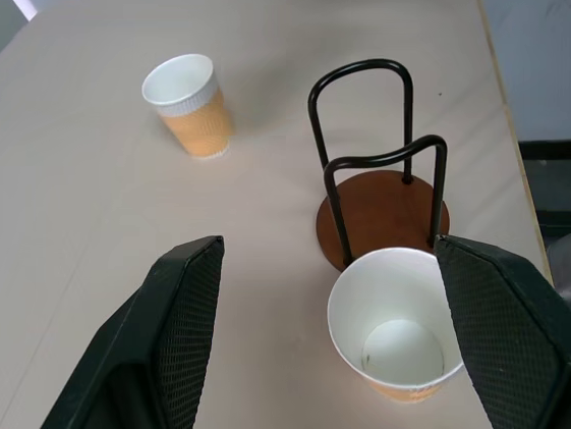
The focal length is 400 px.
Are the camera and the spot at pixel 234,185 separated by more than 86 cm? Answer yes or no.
no
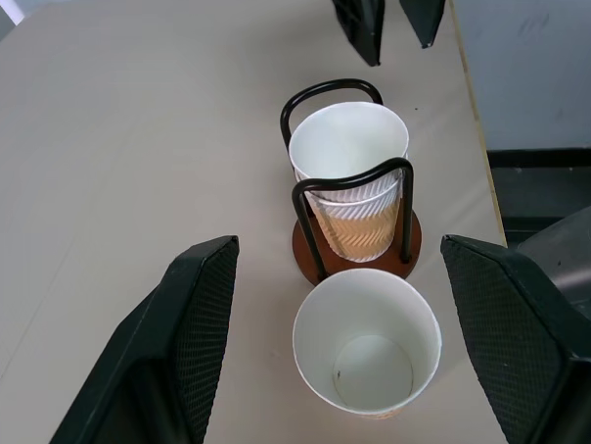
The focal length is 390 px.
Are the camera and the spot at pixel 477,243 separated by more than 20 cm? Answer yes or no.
no
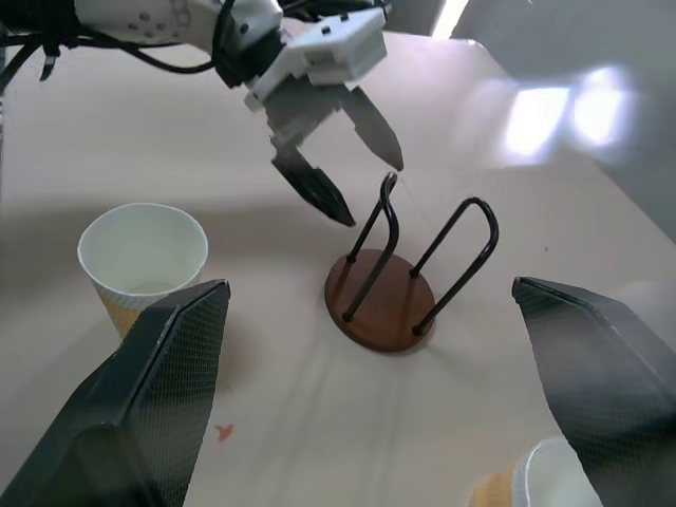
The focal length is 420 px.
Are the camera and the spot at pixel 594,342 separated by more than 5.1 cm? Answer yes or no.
yes
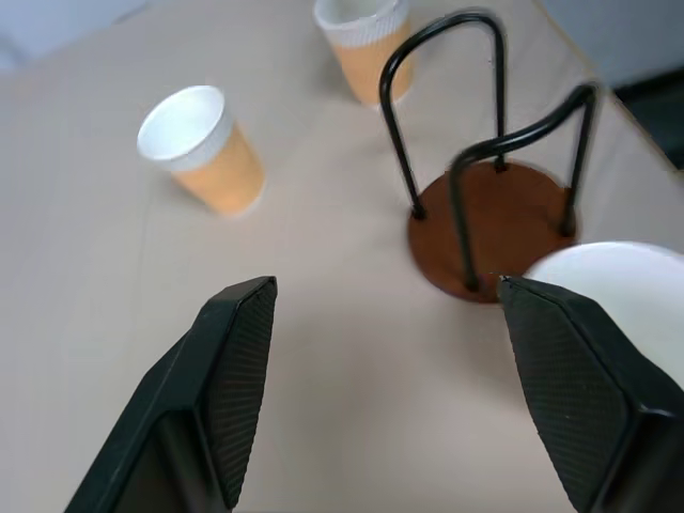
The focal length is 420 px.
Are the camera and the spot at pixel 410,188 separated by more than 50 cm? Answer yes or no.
no
